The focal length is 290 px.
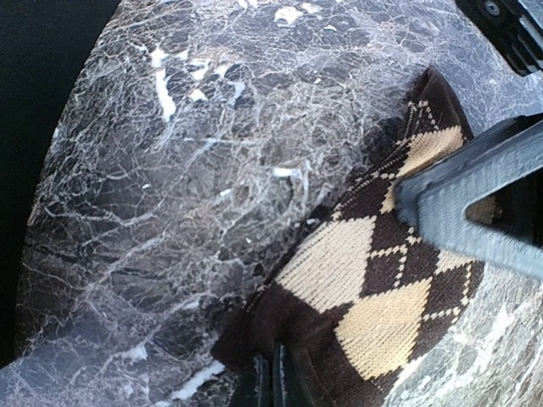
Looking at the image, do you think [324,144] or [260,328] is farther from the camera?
[324,144]

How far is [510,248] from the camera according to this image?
69 millimetres

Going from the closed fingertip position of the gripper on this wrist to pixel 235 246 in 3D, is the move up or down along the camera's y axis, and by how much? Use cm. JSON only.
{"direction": "up", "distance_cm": 3.6}

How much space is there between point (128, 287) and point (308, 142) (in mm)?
93

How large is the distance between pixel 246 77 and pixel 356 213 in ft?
0.240

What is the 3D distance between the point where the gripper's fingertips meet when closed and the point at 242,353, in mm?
13

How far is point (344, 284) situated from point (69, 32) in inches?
5.87

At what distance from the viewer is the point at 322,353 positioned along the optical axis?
0.301 ft

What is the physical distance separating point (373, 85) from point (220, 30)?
0.077m

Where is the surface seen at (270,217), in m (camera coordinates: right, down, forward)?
(0.002, 0.005, 0.112)

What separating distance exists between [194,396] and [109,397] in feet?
0.130

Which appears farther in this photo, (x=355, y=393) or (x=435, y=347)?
(x=435, y=347)

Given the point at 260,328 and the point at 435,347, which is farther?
the point at 435,347

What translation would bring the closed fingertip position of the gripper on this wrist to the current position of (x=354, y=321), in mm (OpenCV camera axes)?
(29, -11, 1)

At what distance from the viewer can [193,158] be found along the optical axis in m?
0.111

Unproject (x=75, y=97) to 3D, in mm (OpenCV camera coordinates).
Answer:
(-88, -50, 109)

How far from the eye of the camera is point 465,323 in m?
0.115

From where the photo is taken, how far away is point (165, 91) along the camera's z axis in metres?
0.114

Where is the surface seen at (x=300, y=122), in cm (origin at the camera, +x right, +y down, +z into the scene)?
(1.5, -3.4, 11.8)

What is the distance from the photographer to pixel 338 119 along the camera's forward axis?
120 millimetres

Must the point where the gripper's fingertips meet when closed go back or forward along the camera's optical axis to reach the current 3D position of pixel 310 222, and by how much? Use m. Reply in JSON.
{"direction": "forward", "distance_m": 0.023}

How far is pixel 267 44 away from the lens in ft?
0.397

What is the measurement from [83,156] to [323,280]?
108 millimetres

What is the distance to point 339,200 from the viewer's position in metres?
0.105

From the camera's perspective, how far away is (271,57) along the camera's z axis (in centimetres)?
12.0
